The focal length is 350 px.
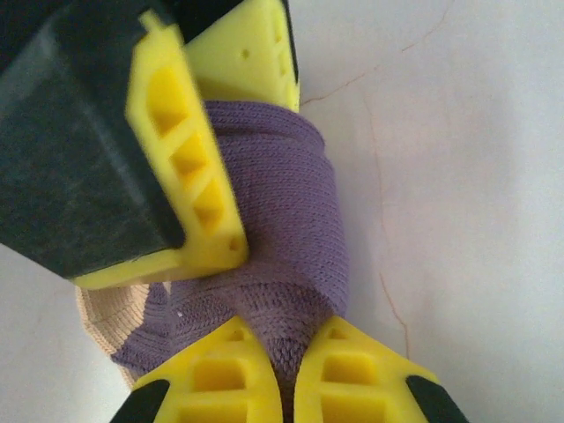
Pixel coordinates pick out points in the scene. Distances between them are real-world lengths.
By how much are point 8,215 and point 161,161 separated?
0.034 m

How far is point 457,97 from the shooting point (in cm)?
11.9

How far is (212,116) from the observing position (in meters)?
0.092

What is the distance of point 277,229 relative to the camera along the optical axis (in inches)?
3.56

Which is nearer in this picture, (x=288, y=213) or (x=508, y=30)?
(x=288, y=213)

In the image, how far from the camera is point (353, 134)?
13.1cm

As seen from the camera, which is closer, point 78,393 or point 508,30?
point 508,30

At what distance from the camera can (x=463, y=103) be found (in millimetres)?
118

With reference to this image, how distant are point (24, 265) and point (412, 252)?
0.202 metres

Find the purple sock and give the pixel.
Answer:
(291,203)

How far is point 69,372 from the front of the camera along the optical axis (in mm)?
154

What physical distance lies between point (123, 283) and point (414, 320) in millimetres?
82

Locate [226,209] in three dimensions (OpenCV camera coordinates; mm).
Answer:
(-12, 0, 75)

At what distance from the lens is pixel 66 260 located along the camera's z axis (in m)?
0.070

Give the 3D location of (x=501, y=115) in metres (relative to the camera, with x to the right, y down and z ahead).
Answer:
(0.071, -0.031, 0.111)

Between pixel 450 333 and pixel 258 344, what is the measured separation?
0.195 ft

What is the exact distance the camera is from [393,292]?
0.110 meters

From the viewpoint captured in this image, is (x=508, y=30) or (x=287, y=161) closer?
(x=287, y=161)
